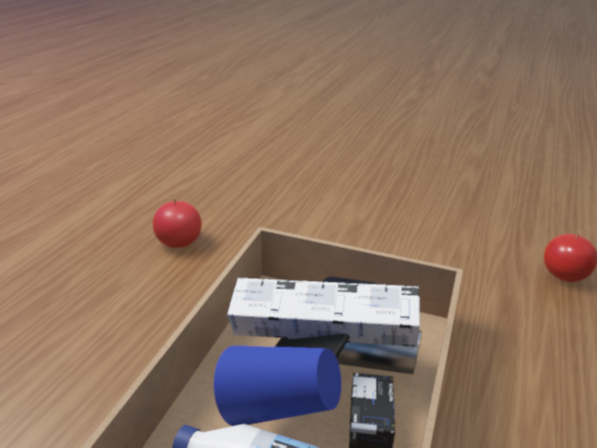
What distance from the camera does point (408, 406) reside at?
58.4 centimetres

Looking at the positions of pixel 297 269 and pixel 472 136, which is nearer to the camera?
pixel 297 269

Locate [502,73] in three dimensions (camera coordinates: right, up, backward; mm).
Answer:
(581, 429, -1620)

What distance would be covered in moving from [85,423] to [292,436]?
205 mm

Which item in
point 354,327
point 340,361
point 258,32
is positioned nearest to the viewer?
point 354,327

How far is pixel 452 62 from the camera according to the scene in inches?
67.29

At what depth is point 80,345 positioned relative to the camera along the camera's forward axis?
65.3 cm

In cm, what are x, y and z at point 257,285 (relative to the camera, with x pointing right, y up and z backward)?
(-4.3, -6.4, -59.7)

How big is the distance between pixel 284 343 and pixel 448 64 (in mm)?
1329

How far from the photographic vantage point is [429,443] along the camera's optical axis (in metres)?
0.461

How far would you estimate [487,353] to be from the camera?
0.656 meters

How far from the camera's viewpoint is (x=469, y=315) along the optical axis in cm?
71.4

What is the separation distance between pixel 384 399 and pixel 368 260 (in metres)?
0.196

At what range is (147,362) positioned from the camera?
2.076 ft

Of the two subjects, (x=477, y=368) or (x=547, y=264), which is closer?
(x=477, y=368)

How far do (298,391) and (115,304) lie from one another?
0.341 metres

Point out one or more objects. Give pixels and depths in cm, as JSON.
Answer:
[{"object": "cup", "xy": [275, 383], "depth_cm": 47.5}, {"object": "box", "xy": [371, 412], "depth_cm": 53.4}]

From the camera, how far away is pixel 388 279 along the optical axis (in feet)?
2.309
